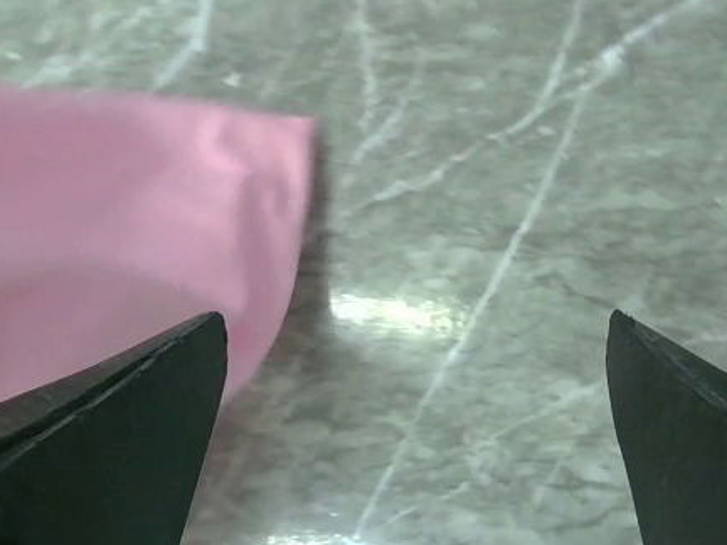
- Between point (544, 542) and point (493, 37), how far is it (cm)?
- roughly 27.8 centimeters
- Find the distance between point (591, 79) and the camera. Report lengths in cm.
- roughly 35.7 centimeters
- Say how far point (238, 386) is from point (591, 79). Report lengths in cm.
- roughly 26.1 centimeters
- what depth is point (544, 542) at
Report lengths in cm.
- roughly 31.9 centimeters
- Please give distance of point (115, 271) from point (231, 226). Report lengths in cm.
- roughly 7.3 centimeters
